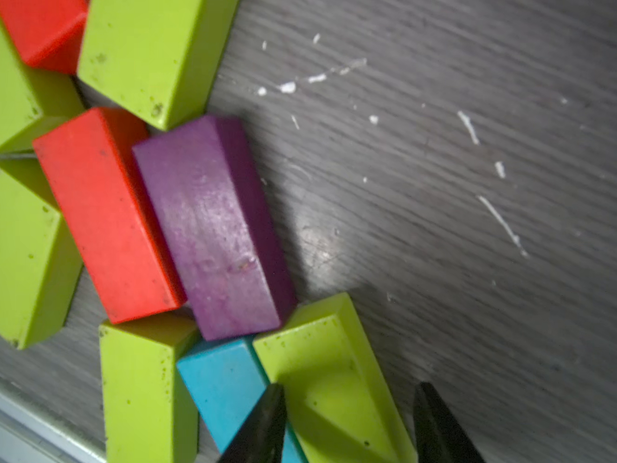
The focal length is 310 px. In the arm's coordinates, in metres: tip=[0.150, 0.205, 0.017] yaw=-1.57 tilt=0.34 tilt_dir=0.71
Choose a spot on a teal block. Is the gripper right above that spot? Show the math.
Teal block: pixel (220, 372)
Going straight down, the gripper lands at: (357, 397)
Error right in the picture ≈ -0.044 m
Error up in the picture ≈ 0.003 m
Picture right, in the arm's axes = (cos(yaw), sin(yaw)) = (cos(-1.57), sin(-1.57)) = (0.001, -1.000)
Picture up, in the arm's axes = (-sin(yaw), cos(yaw)) = (1.000, 0.001)
Move = error right × picture right + error up × picture up = -0.044 × (0.001, -1.000) + 0.003 × (1.000, 0.001) = (0.003, 0.044) m
Goal = tip + move = (0.150, 0.205) + (0.003, 0.044) = (0.153, 0.249) m
Distance to move = √(0.003² + 0.044²) = 0.044 m
Lined up (within 0.02 m)? 0.044 ≥ 0.02, so no
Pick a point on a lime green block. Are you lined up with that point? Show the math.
Lime green block: pixel (337, 372)
Going straight down, the gripper lands at: (357, 397)
Error right in the picture ≈ -0.005 m
Error up in the picture ≈ 0.009 m
Picture right, in the arm's axes = (cos(yaw), sin(yaw)) = (cos(-1.57), sin(-1.57)) = (0.001, -1.000)
Picture up, in the arm's axes = (-sin(yaw), cos(yaw)) = (1.000, 0.001)
Move = error right × picture right + error up × picture up = -0.005 × (0.001, -1.000) + 0.009 × (1.000, 0.001) = (0.009, 0.005) m
Goal = tip + move = (0.150, 0.205) + (0.009, 0.005) = (0.159, 0.210) m
Distance to move = √(0.009² + 0.005²) = 0.010 m
Lined up (within 0.02 m)? 0.010 < 0.02, so yes
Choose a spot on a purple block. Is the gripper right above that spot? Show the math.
Purple block: pixel (216, 227)
Going straight down, the gripper lands at: (357, 397)
Error right in the picture ≈ -0.040 m
Error up in the picture ≈ 0.048 m
Picture right, in the arm's axes = (cos(yaw), sin(yaw)) = (cos(-1.57), sin(-1.57)) = (0.001, -1.000)
Picture up, in the arm's axes = (-sin(yaw), cos(yaw)) = (1.000, 0.001)
Move = error right × picture right + error up × picture up = -0.040 × (0.001, -1.000) + 0.048 × (1.000, 0.001) = (0.048, 0.040) m
Goal = tip + move = (0.150, 0.205) + (0.048, 0.040) = (0.198, 0.245) m
Distance to move = √(0.048² + 0.040²) = 0.062 m
Lined up (within 0.02 m)? 0.062 ≥ 0.02, so no
